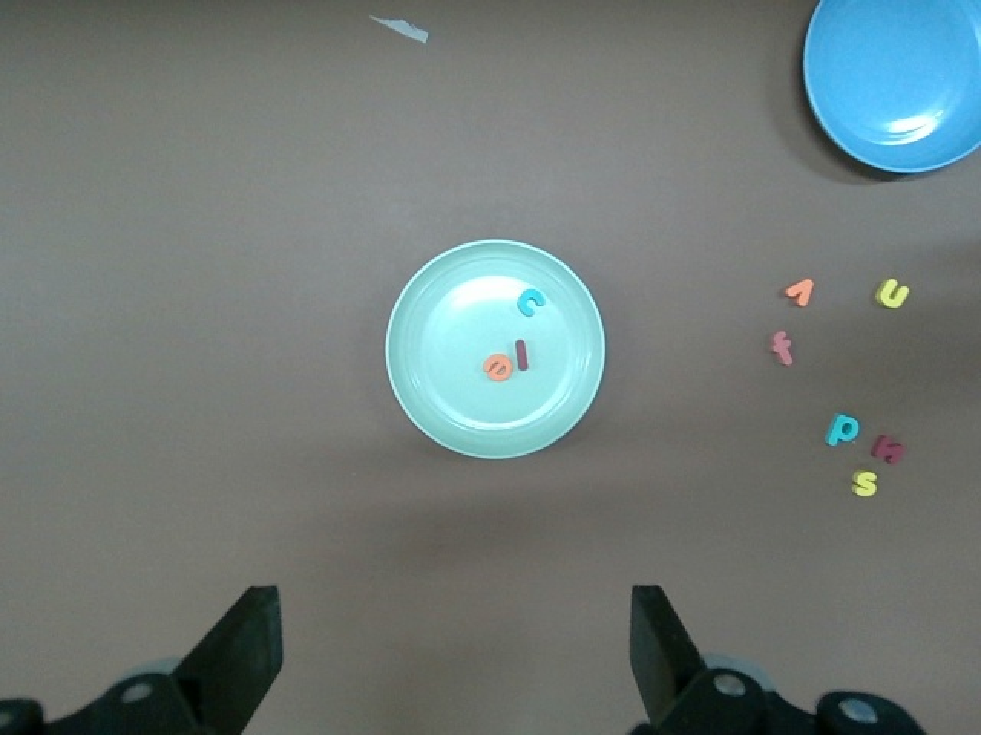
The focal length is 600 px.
> To pick up the green plate at 462,398, how wide is it across (centimeters)? Roughly is fine. Spell it out.
twenty centimetres
> If I drew a straight line from the green plate at 462,398 to the blue plate at 897,75, how long would it be (centimeters)? Roughly is fine. Spell it out.
fifty centimetres
> Range to the blue plate at 897,75 (centimeters)? Roughly is fine. Spell it out.
fifty-four centimetres
> Depth reading at the green plate at 462,398 (centimeters)? Roughly is fine. Spell it out.
fifty-five centimetres
